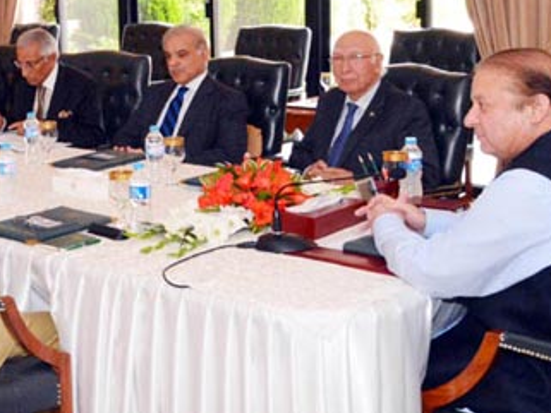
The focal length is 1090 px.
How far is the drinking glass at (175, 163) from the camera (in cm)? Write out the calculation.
Edge pixels: (174, 136), (174, 183)
Actual size ≈ 16.4 cm
Size in the image = 183 − 136 = 47 px
Distance = focal length × actual size / size in the image = 1090 × 16.4 / 47 = 380.3 cm
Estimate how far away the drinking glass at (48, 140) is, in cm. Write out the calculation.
Edge pixels: (47, 119), (48, 160)
Actual size ≈ 15.9 cm
Size in the image = √((48 − 47)² + (160 − 119)²) = 41 px
Distance = focal length × actual size / size in the image = 1090 × 15.9 / 41 = 422.7 cm
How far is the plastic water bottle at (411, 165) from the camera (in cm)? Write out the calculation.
Edge pixels: (412, 136), (412, 200)
Actual size ≈ 18.9 cm
Size in the image = 200 − 136 = 64 px
Distance = focal length × actual size / size in the image = 1090 × 18.9 / 64 = 321.9 cm
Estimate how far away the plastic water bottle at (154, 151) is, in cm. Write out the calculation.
Edge pixels: (153, 125), (156, 185)
Actual size ≈ 21.1 cm
Size in the image = √((156 − 153)² + (185 − 125)²) = 60 px
Distance = focal length × actual size / size in the image = 1090 × 21.1 / 60 = 383.3 cm
